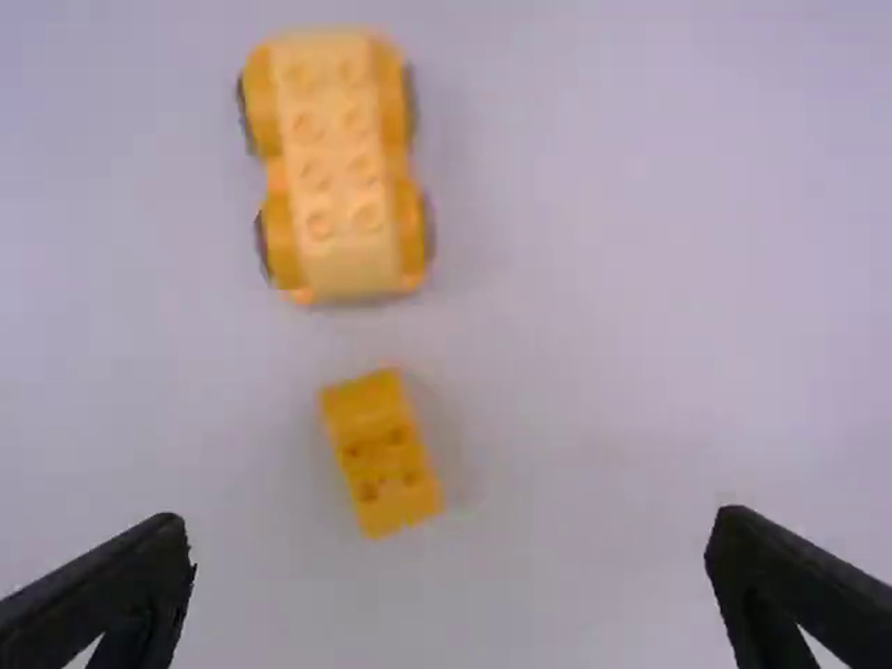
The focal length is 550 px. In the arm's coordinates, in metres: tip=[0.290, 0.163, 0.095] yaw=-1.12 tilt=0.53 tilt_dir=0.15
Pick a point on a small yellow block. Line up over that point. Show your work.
Small yellow block: pixel (379, 453)
Spot straight below the gripper: (403, 450)
Offset right in the picture ≈ -0.008 m
Offset up in the picture ≈ -0.001 m
Picture right, in the arm's axes = (cos(yaw), sin(yaw)) = (cos(-1.12), sin(-1.12)) = (0.436, -0.900)
Picture up, in the arm's axes = (-sin(yaw), cos(yaw)) = (0.900, 0.436)
Move = offset right × picture right + offset up × picture up = -0.008 × (0.436, -0.900) + (-0.001) × (0.900, 0.436) = (-0.004, 0.007) m
New position = tip + move = (0.290, 0.163) + (-0.004, 0.007) = (0.286, 0.170) m
Distance to move = √((-0.004)² + 0.007²) = 0.008 m
Lined up before the move (within 0.02 m)? 0.008 < 0.02, so yes
